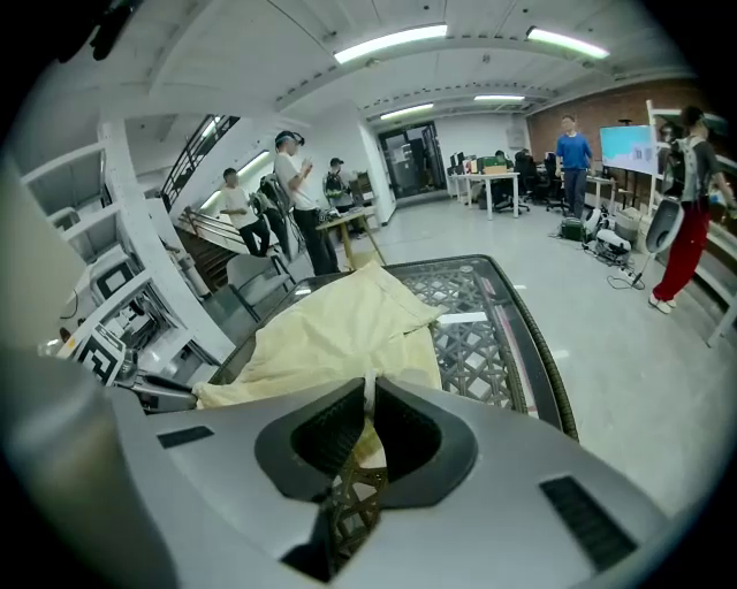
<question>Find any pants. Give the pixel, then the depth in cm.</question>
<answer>(334, 328), 31.5 cm</answer>
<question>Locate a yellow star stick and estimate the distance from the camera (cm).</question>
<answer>not in view</answer>
